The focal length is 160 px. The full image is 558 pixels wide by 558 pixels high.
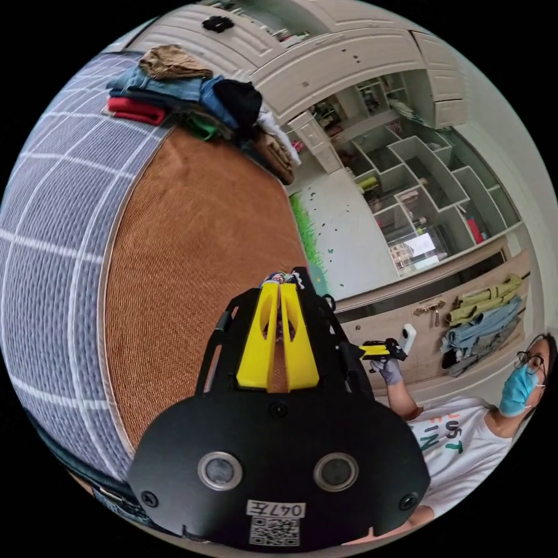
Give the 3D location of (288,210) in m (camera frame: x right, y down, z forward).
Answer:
(0.062, -0.561, 1.183)

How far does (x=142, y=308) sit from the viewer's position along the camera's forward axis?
29.7cm

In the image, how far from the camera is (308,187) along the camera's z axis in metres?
2.68

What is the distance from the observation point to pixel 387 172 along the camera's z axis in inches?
76.07

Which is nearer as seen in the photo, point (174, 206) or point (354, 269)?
point (174, 206)

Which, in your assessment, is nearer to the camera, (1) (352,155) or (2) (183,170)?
(2) (183,170)

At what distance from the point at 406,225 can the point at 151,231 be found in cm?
275.9

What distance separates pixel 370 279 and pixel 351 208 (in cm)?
113.3

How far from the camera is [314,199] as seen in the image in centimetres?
261.7

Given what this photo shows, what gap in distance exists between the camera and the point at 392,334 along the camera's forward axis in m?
1.61

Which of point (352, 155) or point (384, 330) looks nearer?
point (384, 330)

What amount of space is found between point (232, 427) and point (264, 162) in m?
1.41

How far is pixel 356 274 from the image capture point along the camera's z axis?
2214 millimetres

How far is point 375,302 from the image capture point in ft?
7.21

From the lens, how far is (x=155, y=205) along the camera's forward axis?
39.0cm

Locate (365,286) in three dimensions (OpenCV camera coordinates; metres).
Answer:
(1.201, 0.034, 2.136)

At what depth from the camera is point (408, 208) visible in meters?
1.82

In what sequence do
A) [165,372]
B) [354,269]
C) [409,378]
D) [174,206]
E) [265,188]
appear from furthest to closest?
[354,269] → [409,378] → [265,188] → [174,206] → [165,372]

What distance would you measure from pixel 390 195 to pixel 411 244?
3.458 ft

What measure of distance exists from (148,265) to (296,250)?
84.9cm

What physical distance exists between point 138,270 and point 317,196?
289.2 cm

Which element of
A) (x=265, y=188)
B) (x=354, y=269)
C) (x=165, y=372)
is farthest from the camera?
(x=354, y=269)

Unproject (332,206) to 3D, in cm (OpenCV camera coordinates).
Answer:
(85.9, -127.6, 243.3)
